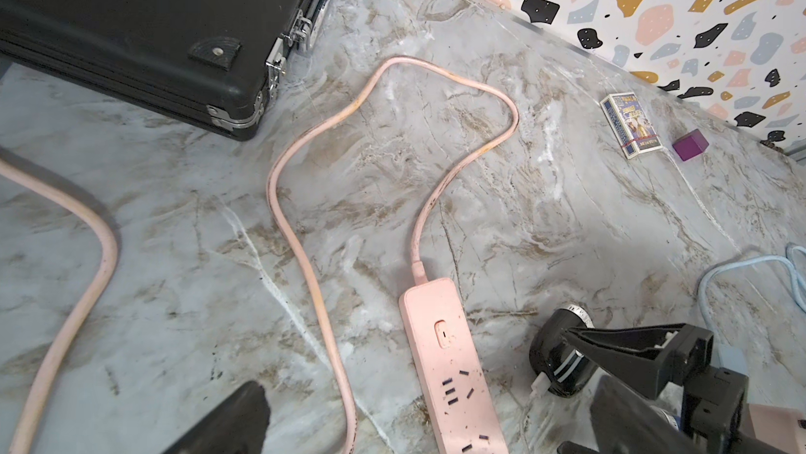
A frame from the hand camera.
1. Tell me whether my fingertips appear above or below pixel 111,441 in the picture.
In the picture, the fingertips are above pixel 111,441.
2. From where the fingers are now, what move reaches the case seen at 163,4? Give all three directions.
To get to the case seen at 163,4: 0.172 m to the left, 0.103 m up and 0.183 m forward.
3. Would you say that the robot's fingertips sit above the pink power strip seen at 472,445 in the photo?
Yes.
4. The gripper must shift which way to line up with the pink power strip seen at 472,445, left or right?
Looks like right.
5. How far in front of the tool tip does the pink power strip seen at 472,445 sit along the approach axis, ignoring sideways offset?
0.072 m more.
